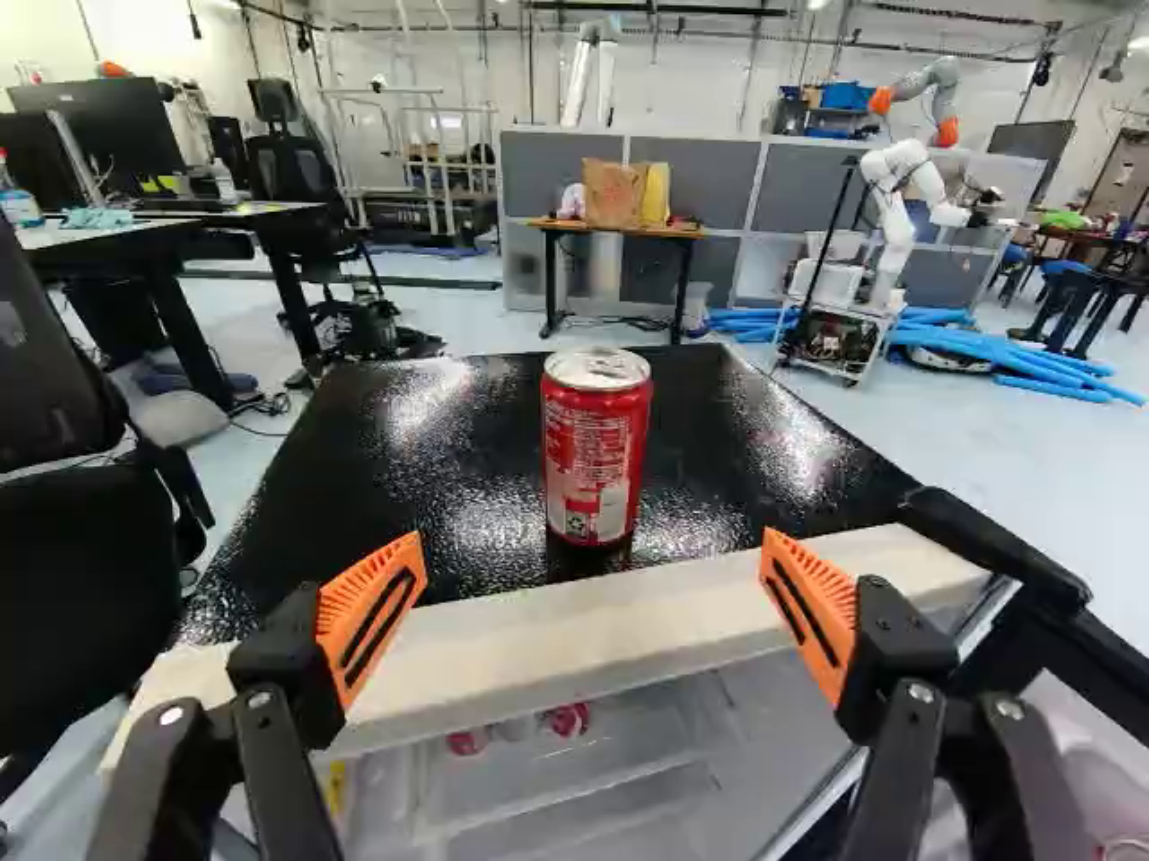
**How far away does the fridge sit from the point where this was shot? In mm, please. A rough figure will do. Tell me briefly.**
The fridge is at a depth of 323mm.

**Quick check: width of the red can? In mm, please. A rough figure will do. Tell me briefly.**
The estimated width of the red can is 53mm.

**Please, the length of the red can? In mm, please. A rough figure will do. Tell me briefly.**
Lengthwise, the red can comes in at around 111mm.

